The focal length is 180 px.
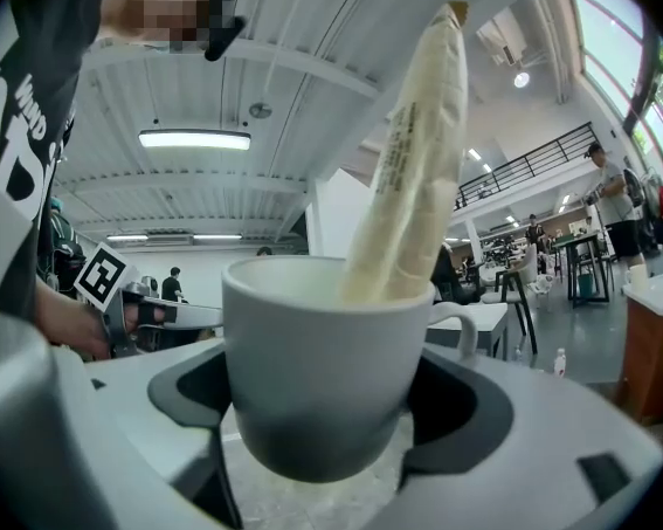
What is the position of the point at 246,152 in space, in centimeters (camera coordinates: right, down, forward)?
(-110.7, -146.4, 192.0)

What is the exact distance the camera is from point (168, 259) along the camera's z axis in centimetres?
370.9

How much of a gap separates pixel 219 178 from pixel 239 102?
130.9 cm

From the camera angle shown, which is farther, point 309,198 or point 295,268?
point 309,198

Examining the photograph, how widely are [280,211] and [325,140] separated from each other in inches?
86.72

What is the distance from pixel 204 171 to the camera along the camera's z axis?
2040mm

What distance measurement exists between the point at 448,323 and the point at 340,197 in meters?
3.343

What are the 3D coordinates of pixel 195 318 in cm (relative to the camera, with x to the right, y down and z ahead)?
(-15.8, 6.5, 17.2)

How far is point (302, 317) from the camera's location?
0.053m

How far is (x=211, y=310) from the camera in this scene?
7.43 inches

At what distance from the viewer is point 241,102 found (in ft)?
3.961

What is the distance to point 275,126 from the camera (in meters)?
1.618

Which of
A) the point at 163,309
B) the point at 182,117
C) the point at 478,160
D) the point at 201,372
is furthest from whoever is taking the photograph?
the point at 478,160

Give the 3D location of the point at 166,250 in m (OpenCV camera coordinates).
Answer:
(-4.451, -0.343, 3.696)

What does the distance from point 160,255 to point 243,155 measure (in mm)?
4021

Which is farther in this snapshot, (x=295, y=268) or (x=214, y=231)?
(x=214, y=231)

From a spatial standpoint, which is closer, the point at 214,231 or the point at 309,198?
the point at 309,198

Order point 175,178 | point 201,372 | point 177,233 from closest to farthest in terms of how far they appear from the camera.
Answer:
point 201,372
point 175,178
point 177,233

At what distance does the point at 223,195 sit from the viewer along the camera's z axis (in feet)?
9.181

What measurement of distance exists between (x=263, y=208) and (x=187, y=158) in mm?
1932

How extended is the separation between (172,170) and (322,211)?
2.309 meters

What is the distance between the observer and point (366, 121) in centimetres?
146.1

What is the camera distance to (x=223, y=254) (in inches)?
175.57
